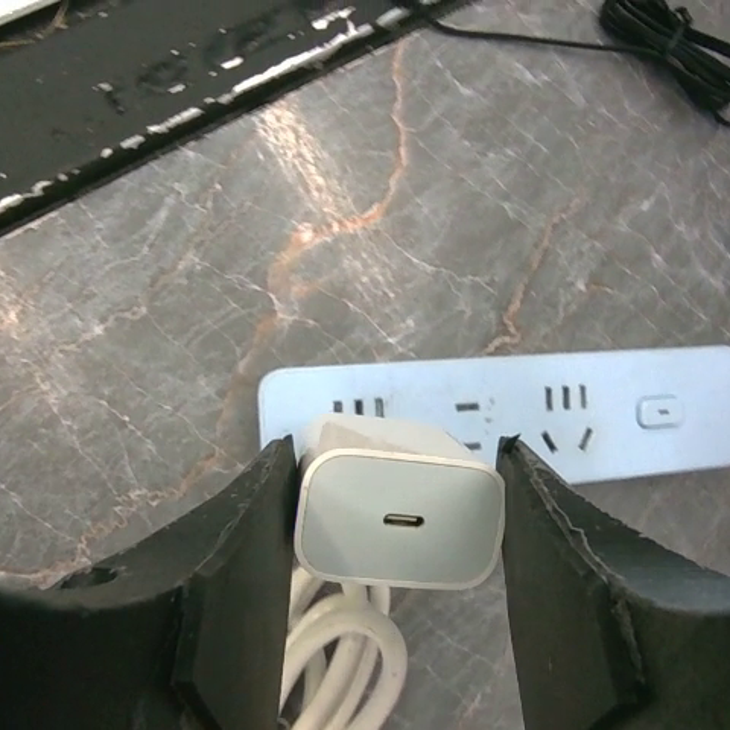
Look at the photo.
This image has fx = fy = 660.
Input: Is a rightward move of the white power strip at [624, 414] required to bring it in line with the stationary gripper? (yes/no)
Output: no
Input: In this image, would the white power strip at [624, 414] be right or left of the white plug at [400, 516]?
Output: right
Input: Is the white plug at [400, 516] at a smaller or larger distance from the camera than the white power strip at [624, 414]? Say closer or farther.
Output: closer
